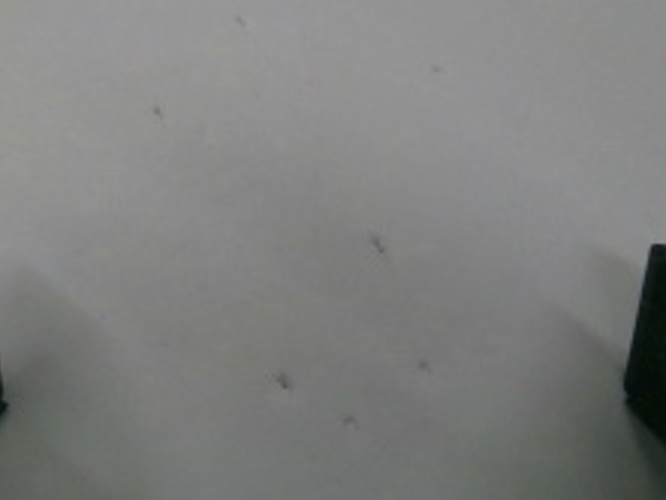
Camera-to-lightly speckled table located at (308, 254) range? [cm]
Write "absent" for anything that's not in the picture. 10.5 cm
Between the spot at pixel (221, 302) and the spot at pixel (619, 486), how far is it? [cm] 6.0 cm
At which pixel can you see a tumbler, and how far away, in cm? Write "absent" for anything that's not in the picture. absent
